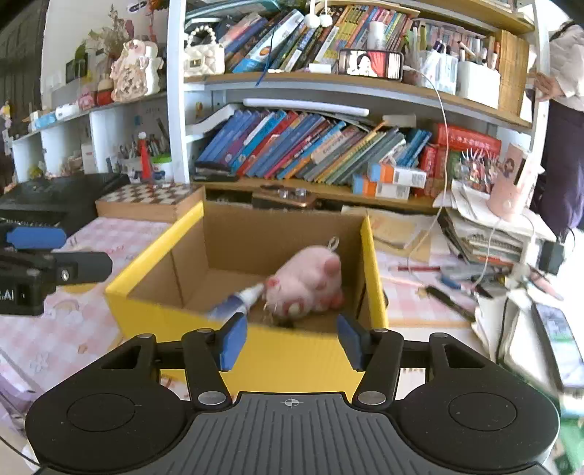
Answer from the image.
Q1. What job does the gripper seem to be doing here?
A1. Possibly putting items into or taking them out of a box

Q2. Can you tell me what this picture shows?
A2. A cluttered desk with an open yellow box holding a pink plush toy and a bottle-like item, in front of shelves packed with books, with black gripper parts in the foreground.

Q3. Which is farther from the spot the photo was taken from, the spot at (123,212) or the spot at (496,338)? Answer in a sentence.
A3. The spot at (123,212) is farther.

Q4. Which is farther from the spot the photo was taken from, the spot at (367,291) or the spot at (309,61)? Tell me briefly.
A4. Farther: the spot at (309,61)

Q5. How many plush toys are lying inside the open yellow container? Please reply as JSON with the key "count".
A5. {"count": 1}

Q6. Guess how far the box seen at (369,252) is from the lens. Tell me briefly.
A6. Roughly 28.3 cm from the viewpoint.

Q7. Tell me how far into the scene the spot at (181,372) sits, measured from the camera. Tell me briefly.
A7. Somewhere near 24.3 cm.

